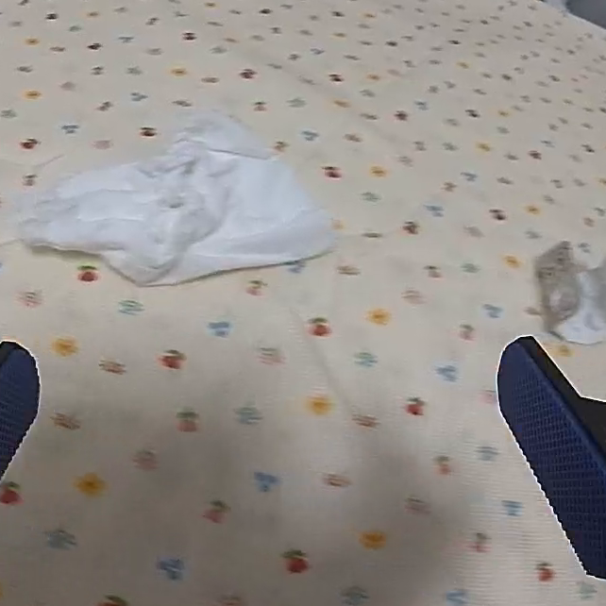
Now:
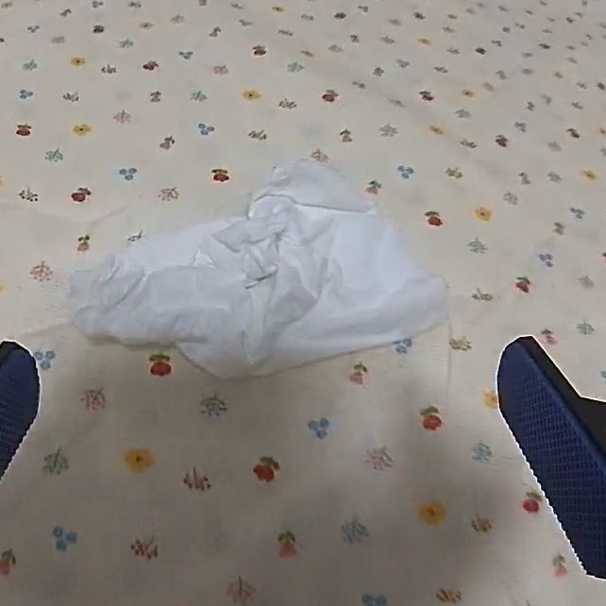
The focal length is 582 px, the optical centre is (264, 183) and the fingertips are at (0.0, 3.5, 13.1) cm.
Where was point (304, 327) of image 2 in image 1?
[209, 243]
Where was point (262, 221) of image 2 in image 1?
[176, 154]
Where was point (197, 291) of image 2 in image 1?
[119, 206]
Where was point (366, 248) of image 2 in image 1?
[266, 186]
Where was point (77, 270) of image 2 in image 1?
[23, 197]
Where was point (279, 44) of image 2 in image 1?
[208, 32]
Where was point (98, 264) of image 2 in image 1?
[40, 192]
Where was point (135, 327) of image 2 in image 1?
[66, 234]
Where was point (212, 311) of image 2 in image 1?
[130, 221]
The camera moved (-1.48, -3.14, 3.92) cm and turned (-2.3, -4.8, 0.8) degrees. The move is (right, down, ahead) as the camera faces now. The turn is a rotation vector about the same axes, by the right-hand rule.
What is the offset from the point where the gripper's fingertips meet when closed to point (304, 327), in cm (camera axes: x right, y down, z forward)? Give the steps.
Match in image 1: (209, 243)
Lens distortion: small
Corrected for the turn = (209, 243) rotated by (2.3, 4.8, -0.8) degrees = (259, 220)
Shift in y = 220 - 327 = -107 px
Pixels from centre = 220 - 183 = 37 px
Depth = (focal length * move down - pixels from centre * move ahead) / shift = (582 * (-3.14) - 37 * 3.92) / (-107) = (-1827.48 - 145.04) / (-107) = -1972.52 / (-107) = 18.4 cm
Right of the camera = (x - centre x) * depth / focal length = (304 - 264) * 18.4 / 582 = 1.3 cm
Down from the camera = (y - centre y) * depth / focal length = (327 - 183) * 18.4 / 582 = 4.6 cm
Offset = (right, down, depth) - fingertips = (1.3, 4.6, 18.4) - (0.0, 3.5, 13.1) = (1.3, 1.1, 5.3) cm
Is that point where the fingertips would close? no
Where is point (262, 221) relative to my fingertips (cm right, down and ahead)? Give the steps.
Match in image 1: (176, 154)
Lens distortion: small
Corrected for the turn = (176, 154) rotated by (2.3, 4.8, -0.8) degrees = (225, 132)
Shift in y = 132 - 221 = -89 px
Pixels from centre = 132 - 183 = -51 px
Depth = (focal length * move down - pixels from centre * move ahead) / shift = (582 * (-3.14) - (-51) * 3.92) / (-89) = (-1827.48 - (-199.92)) / (-89) = -1627.56 / (-89) = 18.3 cm
Right of the camera = (x - centre x) * depth / focal length = (262 - 264) * 18.3 / 582 = -0.1 cm
Down from the camera = (y - centre y) * depth / focal length = (221 - 183) * 18.3 / 582 = 1.2 cm
Offset = (right, down, depth) - fingertips = (-0.1, 1.2, 18.3) - (0.0, 3.5, 13.1) = (-0.1, -2.3, 5.2) cm
Is that point where the fingertips would close? no
